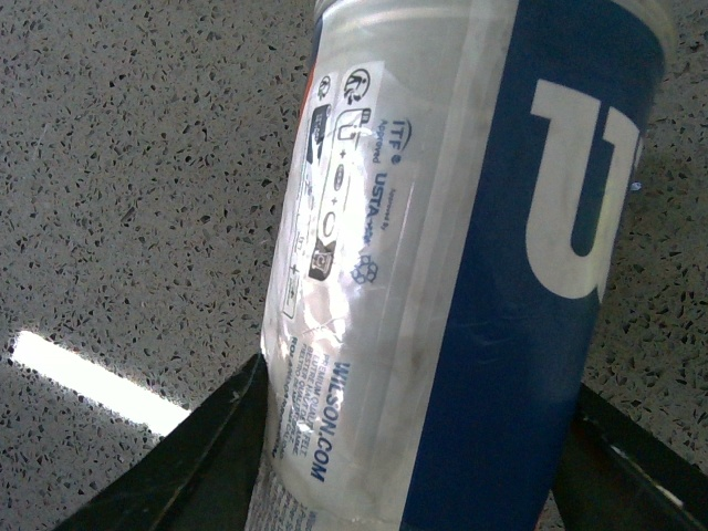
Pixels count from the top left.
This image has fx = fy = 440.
* **fingertip offset to the can seen at (468,146):** right 10mm; up 52mm; back 7mm
